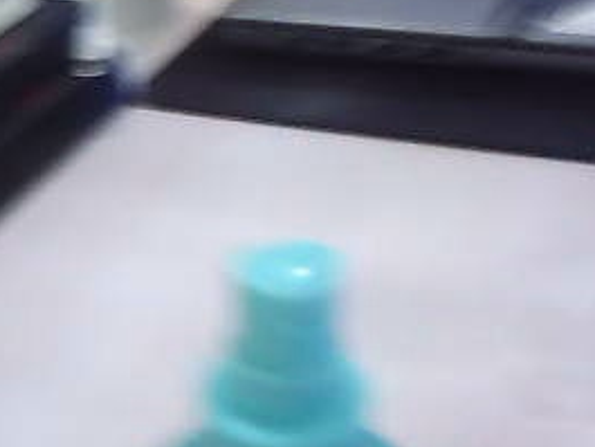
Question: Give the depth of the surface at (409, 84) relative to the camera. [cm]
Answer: ~45.3 centimeters

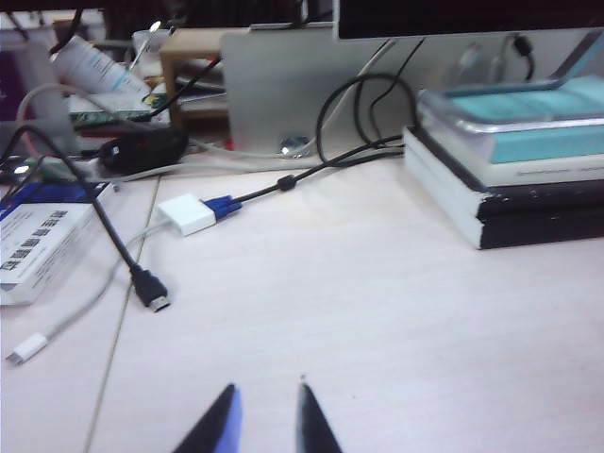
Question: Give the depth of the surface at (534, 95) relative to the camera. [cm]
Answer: ~50.0 centimeters

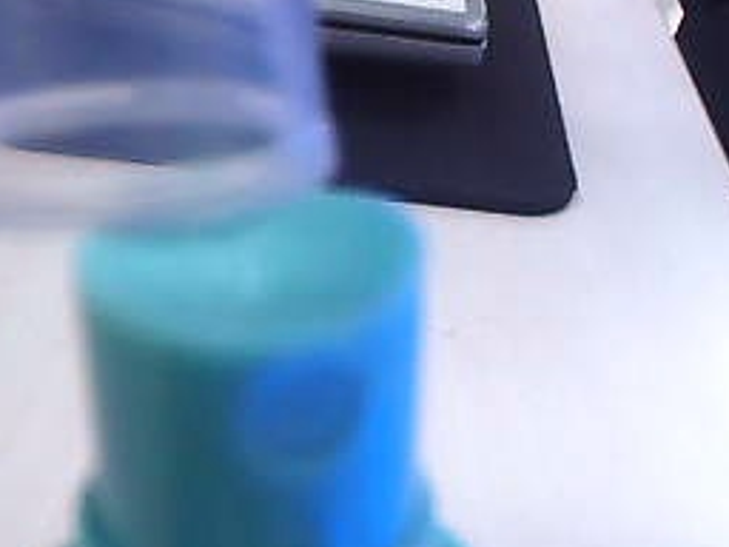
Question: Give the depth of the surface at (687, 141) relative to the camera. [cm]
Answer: ~35.0 centimeters

